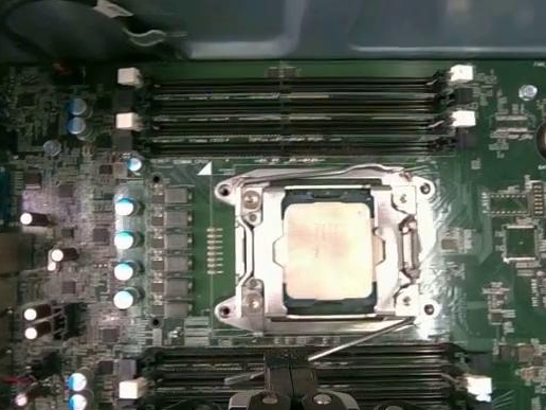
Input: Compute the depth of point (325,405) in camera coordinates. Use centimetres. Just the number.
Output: 11.0
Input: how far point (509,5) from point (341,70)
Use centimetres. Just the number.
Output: 7.1
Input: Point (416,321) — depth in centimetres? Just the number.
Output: 19.4
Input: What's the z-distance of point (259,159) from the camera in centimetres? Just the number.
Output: 19.7
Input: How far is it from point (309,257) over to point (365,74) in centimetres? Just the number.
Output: 9.1
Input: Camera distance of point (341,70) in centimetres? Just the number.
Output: 20.1
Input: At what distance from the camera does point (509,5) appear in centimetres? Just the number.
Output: 16.3
